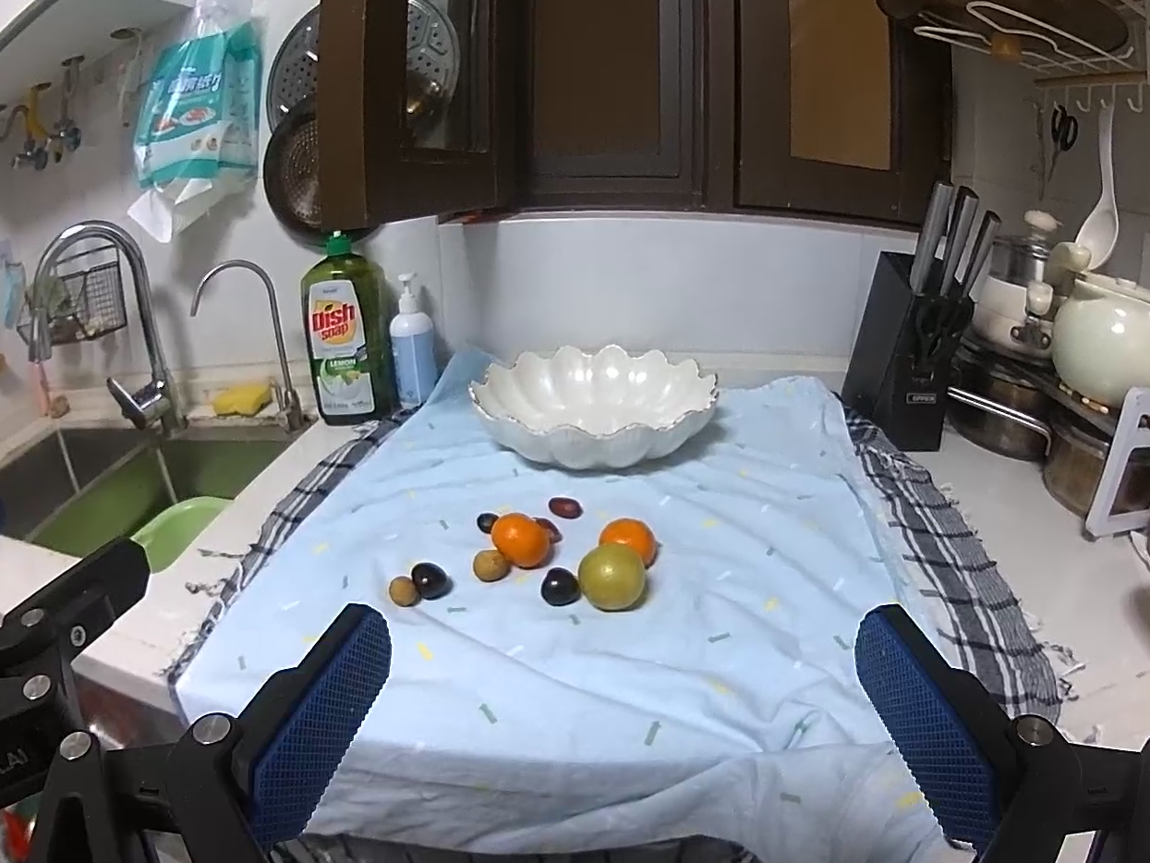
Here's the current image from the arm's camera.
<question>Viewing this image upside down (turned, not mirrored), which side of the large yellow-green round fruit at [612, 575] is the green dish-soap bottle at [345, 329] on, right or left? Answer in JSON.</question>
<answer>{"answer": "right"}</answer>
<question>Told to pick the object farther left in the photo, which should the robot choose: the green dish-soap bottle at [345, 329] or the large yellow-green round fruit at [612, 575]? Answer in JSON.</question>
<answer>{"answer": "the green dish-soap bottle"}</answer>
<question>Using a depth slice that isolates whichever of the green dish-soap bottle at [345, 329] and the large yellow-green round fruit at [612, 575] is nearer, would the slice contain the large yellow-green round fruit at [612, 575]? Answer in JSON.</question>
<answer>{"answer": "yes"}</answer>
